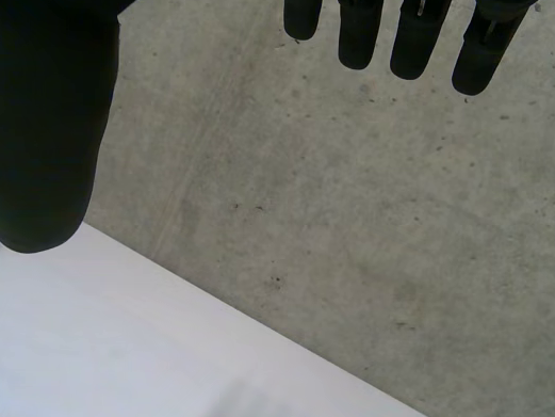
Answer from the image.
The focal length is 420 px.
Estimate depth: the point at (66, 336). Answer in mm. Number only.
437
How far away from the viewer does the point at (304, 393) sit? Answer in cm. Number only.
54.4
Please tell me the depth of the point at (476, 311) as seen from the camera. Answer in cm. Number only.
61.1
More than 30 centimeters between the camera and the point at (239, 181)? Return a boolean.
true
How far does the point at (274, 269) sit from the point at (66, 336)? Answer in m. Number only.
0.324
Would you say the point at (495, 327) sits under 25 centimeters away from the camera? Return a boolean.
false
